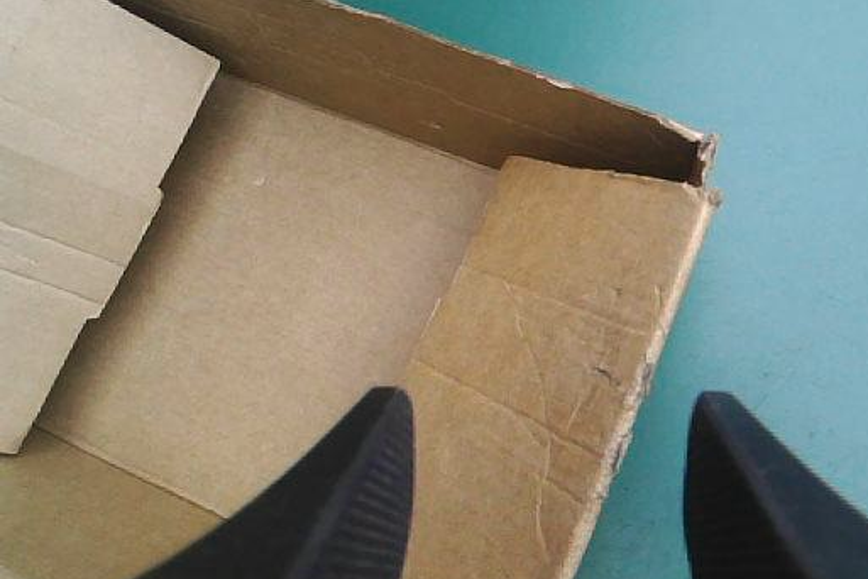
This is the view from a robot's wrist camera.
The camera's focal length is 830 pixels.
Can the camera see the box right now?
Yes
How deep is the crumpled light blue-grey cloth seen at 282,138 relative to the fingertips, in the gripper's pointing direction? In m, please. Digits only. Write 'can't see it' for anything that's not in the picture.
can't see it
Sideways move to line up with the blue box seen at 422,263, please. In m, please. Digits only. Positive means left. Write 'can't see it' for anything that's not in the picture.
can't see it
